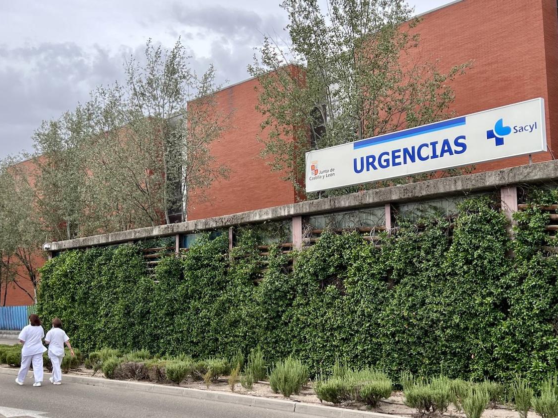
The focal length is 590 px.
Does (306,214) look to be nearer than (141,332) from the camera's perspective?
Yes

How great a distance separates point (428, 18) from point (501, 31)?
342cm

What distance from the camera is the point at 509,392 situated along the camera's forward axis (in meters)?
9.06

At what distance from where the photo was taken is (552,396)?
25.7 ft

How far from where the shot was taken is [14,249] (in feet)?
112

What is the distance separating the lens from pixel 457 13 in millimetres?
24643

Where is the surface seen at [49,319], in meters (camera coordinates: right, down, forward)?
(-8.07, 3.89, 20.49)

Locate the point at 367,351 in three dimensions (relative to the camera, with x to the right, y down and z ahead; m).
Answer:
(1.73, 2.79, 11.51)

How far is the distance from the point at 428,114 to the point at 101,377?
567 inches

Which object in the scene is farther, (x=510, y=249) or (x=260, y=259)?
(x=260, y=259)

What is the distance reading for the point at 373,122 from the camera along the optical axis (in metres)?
21.0

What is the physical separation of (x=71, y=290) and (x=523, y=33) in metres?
19.4

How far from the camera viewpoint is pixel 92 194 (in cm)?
2641

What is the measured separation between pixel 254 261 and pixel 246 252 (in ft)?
1.36

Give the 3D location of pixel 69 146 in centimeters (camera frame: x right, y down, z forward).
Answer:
(-1156, -349, 3231)

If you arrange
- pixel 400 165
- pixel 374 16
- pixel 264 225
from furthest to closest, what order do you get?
pixel 374 16, pixel 264 225, pixel 400 165

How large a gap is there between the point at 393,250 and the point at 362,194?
1.39 m

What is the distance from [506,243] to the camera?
389 inches

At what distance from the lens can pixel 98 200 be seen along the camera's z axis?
25839 mm

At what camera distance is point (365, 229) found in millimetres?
12219

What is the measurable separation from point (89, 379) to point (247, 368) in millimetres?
4154

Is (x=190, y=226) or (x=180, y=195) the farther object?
(x=180, y=195)

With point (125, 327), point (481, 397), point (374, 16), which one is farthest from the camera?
point (374, 16)
